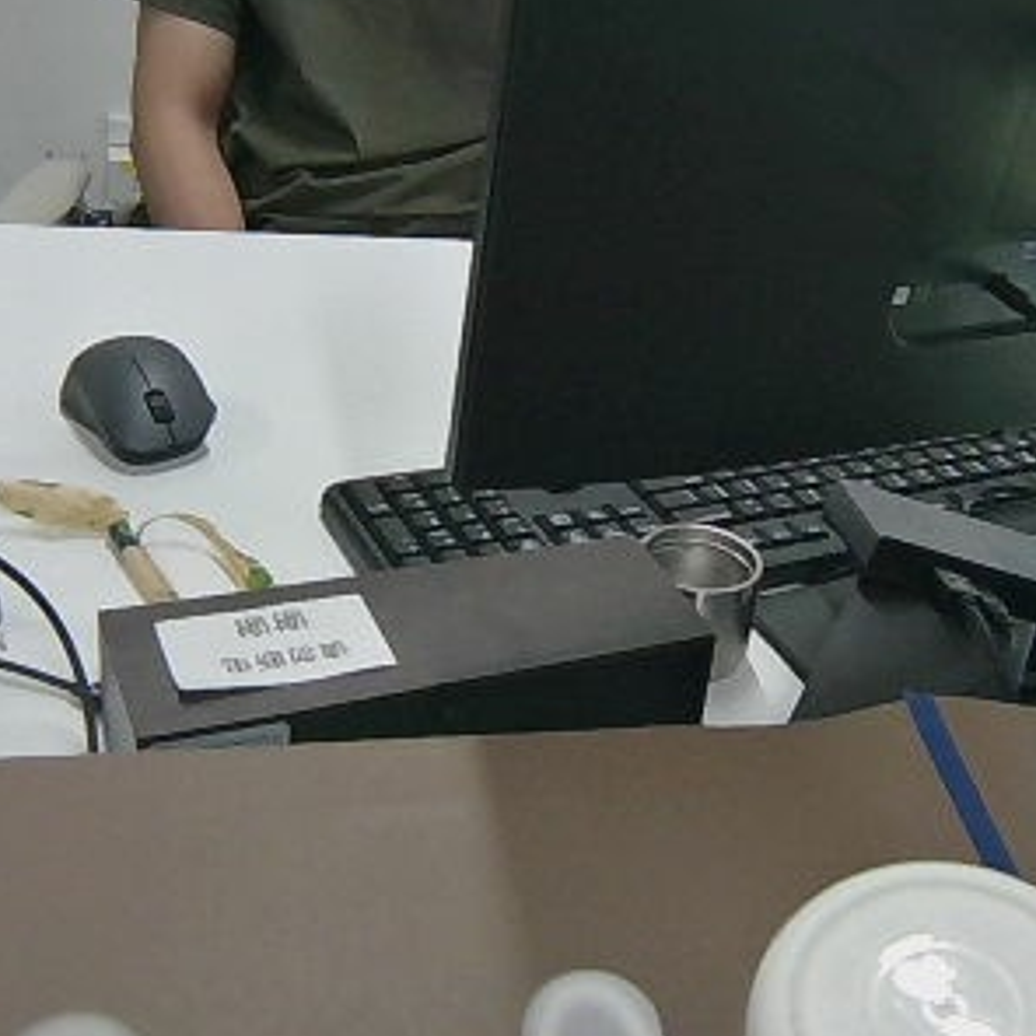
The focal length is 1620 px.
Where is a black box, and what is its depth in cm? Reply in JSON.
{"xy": [551, 638], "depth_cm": 63.6}
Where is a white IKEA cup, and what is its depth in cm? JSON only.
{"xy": [946, 1030], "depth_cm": 22.2}
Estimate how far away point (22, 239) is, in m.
1.08
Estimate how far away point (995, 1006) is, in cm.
22.6
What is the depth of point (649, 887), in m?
0.47
